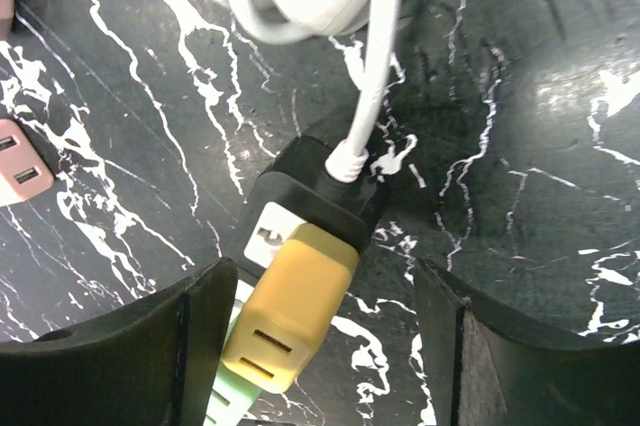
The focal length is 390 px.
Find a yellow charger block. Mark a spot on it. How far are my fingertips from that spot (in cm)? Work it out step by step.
Where the fingertips would meet: pixel (322, 266), depth ~ 14.9 cm
Yellow charger block: pixel (290, 306), depth ~ 12.0 cm
Forward = object depth - fingertip depth = 12.0 - 14.9 = -2.9 cm
Right of the fingertips ~ -0.8 cm
Down from the fingertips ~ 0.9 cm
Total distance = sqrt(forward**2 + right**2 + down**2) = sqrt((-2.9)**2 + (-0.8)**2 + 0.9**2) = 3.1 cm
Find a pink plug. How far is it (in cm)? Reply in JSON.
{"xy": [6, 175], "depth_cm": 19.8}
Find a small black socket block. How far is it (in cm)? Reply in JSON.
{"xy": [341, 206], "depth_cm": 13.9}
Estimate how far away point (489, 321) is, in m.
0.084
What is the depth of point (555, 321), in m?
0.178
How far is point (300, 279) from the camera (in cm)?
12.4
